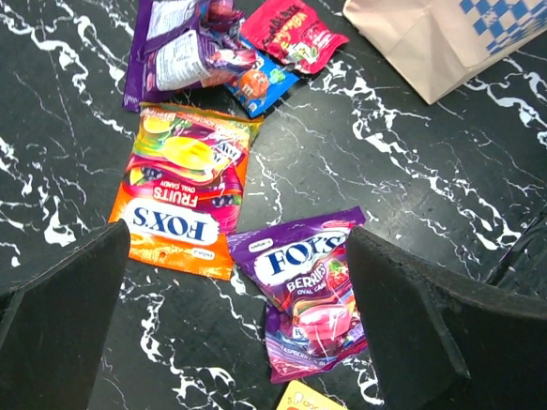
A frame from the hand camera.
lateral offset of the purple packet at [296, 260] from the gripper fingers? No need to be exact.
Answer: 5 cm right.
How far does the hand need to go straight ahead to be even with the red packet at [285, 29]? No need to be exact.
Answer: Approx. 33 cm.
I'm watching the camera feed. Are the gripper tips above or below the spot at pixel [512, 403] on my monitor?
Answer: Above.
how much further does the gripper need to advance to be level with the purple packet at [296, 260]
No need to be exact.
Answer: Approx. 8 cm.
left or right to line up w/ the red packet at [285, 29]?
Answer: Right.
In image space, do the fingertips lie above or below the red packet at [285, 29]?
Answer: Below.
